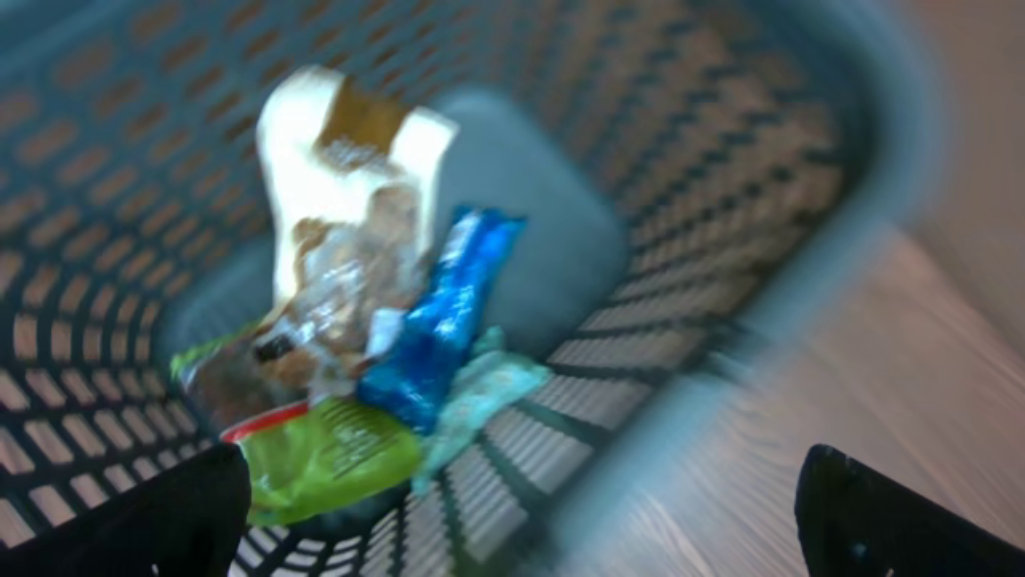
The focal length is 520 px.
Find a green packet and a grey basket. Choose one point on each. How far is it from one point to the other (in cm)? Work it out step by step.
Green packet: pixel (329, 451), depth ≈ 33.2 cm
Grey basket: pixel (702, 133), depth ≈ 32.9 cm
Gap in the image plane ≈ 31.2 cm
Depth gap = 33.2 − 32.9 = 0.3 cm
Distance = √(gap in the image plane² + depth gap²) = √(31.2² + 0.3²) = 31.2 cm
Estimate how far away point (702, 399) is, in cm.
18.3
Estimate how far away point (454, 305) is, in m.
0.392
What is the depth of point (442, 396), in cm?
36.4
